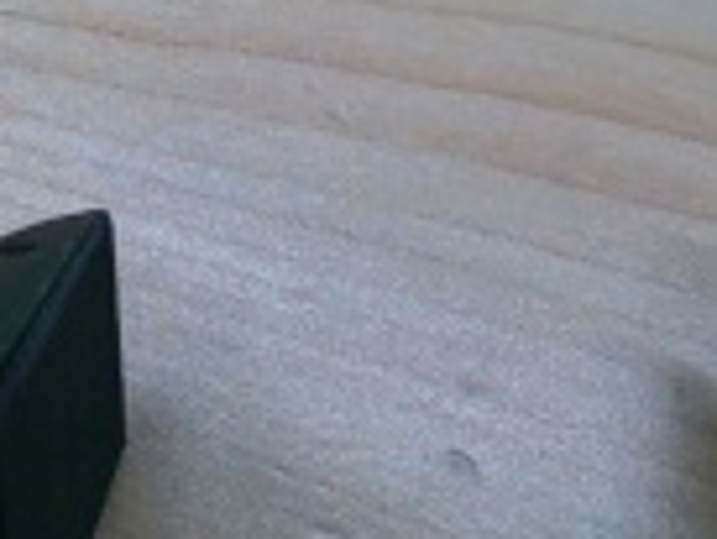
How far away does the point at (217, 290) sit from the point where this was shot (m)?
0.115 m
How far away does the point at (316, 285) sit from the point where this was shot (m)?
0.115 m
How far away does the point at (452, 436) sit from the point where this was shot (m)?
0.108 m
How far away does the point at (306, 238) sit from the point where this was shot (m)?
0.118 m
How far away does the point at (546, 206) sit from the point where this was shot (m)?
0.120 m
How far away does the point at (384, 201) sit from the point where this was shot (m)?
0.120 m
